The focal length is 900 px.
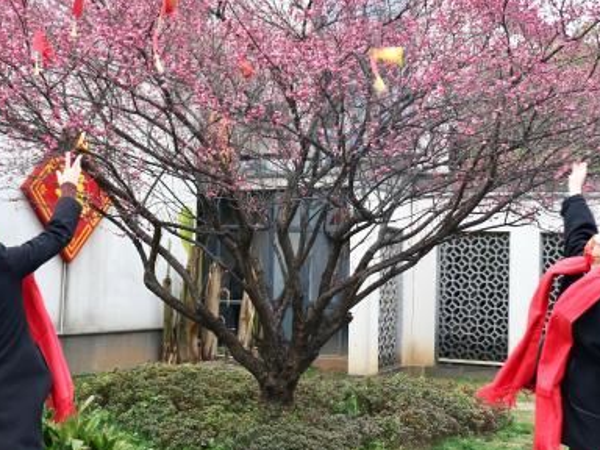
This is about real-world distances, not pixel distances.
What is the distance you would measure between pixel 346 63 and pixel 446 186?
1397mm

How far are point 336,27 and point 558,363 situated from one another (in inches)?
129

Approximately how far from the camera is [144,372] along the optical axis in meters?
8.12

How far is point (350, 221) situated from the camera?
21.4ft

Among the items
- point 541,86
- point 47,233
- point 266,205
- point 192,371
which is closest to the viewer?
point 47,233

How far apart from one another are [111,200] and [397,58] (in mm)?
2235

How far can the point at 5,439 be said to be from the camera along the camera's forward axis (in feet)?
10.0

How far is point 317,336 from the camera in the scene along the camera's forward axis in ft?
22.8

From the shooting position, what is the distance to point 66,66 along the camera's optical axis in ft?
19.1

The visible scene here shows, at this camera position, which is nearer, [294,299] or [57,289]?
[294,299]

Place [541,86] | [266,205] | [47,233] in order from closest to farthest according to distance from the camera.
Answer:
1. [47,233]
2. [541,86]
3. [266,205]

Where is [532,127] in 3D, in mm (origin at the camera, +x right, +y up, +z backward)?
(1520, 643, -5964)

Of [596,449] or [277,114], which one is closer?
[596,449]

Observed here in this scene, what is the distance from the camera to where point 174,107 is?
596cm

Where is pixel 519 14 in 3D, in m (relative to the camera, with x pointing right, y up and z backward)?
(1.48, 1.42, -6.09)

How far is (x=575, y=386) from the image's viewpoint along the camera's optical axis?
3.60 meters

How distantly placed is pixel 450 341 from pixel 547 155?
6.35 m

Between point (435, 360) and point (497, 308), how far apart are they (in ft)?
3.60

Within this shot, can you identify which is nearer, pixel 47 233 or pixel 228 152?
pixel 47 233

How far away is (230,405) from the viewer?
7081mm

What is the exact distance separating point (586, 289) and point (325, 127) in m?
2.83

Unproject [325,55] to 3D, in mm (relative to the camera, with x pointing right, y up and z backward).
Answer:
(163, 1078, -5689)

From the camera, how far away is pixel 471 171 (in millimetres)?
6075
